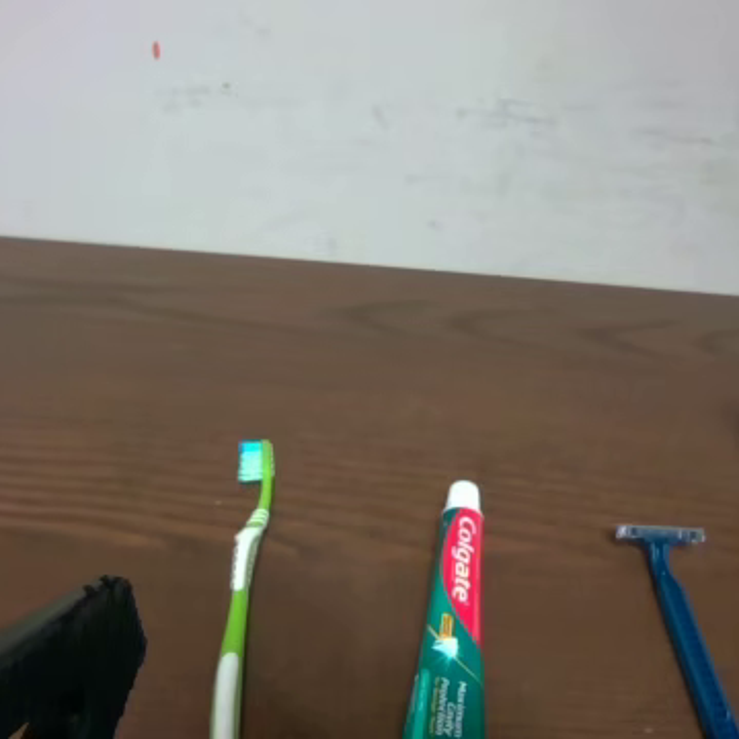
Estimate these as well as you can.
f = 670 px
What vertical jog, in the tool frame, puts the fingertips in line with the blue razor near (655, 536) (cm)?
The up/down offset of the blue razor near (655, 536) from the tool axis, in the gripper frame, is 15.5 centimeters down.
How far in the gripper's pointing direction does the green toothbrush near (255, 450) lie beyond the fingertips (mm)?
Roughly 245 millimeters.
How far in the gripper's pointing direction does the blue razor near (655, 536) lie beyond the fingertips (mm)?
Roughly 199 millimeters.
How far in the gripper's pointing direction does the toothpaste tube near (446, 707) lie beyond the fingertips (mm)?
Roughly 95 millimeters.
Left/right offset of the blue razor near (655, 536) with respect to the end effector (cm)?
Roughly 11.0 centimeters to the right for the blue razor near (655, 536).
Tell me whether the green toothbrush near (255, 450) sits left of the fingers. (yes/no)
yes
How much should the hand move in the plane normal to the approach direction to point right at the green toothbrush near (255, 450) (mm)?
To center the green toothbrush near (255, 450) on the tool axis, the gripper moves 104 millimeters to the left and 133 millimeters down.
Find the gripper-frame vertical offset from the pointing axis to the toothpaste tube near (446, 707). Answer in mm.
The gripper's vertical error to the toothpaste tube near (446, 707), expressed in its own frame, is 148 millimeters down.
